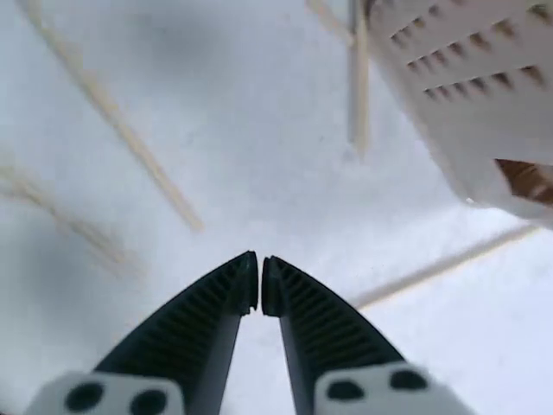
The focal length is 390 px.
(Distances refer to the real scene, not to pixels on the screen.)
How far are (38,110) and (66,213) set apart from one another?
0.199 ft

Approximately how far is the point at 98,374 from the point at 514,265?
0.252 meters

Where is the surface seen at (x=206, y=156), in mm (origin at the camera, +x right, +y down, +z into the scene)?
(-46, -30, 229)

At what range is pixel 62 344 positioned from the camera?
0.250 metres

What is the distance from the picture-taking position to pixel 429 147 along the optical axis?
233 mm

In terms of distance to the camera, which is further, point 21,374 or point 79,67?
point 21,374

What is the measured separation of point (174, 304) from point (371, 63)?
0.179 m

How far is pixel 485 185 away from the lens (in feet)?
0.700

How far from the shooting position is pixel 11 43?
0.702 feet

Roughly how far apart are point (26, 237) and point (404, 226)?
23.0 cm

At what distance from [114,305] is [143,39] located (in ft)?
0.525

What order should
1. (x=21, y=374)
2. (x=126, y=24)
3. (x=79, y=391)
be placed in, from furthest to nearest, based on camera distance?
(x=21, y=374) > (x=126, y=24) > (x=79, y=391)

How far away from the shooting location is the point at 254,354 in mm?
257

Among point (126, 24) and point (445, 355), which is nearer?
point (126, 24)

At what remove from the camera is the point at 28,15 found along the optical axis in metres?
0.212

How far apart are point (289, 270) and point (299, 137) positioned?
12.1 centimetres

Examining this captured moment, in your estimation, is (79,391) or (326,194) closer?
(79,391)

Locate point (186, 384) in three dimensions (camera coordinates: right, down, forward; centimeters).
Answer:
(-1.9, 3.5, 7.8)

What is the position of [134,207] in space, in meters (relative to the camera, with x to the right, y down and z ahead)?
(-0.090, 0.000, 0.234)

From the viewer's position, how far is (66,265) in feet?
0.785

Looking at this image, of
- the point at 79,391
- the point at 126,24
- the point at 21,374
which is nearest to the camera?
the point at 79,391

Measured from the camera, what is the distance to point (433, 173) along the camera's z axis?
23.6cm

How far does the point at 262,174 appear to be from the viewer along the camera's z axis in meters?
0.233
